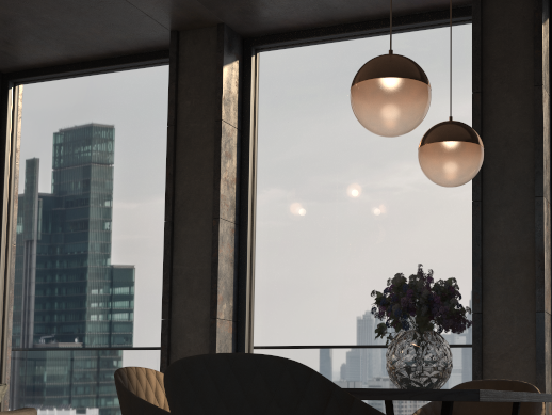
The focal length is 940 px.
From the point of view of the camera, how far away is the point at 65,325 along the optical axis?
20.9 feet

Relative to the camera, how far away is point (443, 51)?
220 inches

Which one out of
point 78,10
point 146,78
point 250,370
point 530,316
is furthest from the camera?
point 146,78

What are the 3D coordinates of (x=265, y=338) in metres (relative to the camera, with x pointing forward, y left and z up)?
(5.71, 0.06, -0.80)

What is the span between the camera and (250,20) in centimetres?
587

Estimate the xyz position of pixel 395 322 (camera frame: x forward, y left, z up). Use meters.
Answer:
(2.94, -0.38, -0.36)

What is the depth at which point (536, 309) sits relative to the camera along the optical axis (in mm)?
4763

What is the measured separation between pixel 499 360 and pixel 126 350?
2.51 meters

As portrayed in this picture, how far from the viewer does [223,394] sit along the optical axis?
196cm

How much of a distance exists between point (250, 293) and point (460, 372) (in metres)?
1.41

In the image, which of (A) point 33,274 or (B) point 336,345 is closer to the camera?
(B) point 336,345

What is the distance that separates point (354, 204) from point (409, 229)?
386mm

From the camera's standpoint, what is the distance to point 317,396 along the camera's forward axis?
1.89 metres

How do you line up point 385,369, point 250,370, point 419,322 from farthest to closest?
point 385,369 > point 419,322 > point 250,370

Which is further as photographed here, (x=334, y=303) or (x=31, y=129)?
(x=31, y=129)

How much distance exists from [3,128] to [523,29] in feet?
12.1

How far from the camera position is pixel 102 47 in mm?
6386

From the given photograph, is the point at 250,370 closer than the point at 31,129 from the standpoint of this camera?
Yes

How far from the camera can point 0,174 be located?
6777mm

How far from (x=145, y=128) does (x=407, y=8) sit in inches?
75.3

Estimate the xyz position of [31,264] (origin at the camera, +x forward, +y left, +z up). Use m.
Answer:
(6.58, 1.68, -0.40)

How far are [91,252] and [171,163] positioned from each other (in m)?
0.96

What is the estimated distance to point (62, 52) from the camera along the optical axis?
6.51 metres
